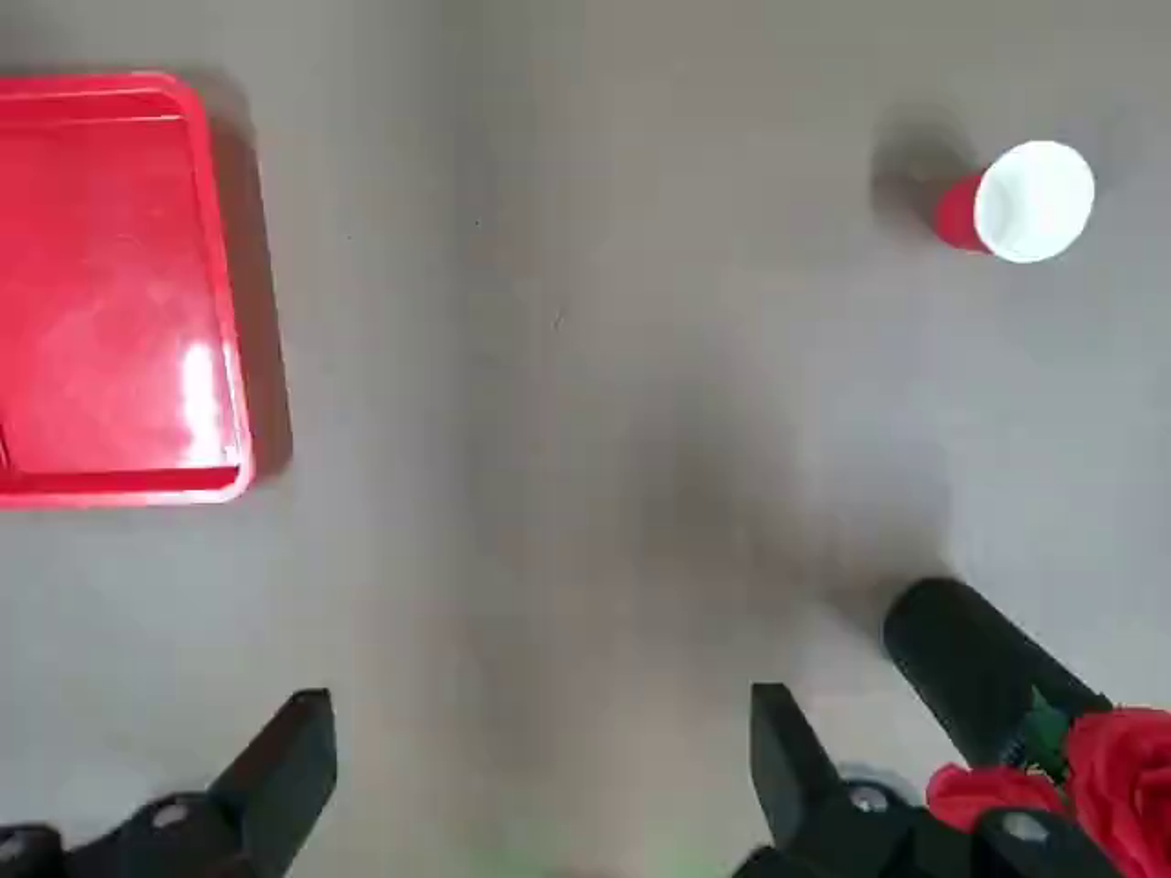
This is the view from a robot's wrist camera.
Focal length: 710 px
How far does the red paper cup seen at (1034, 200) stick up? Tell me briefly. It's 7.5 centimeters tall.
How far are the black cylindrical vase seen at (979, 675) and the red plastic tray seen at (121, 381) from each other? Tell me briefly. Roughly 70.5 centimeters in a straight line.
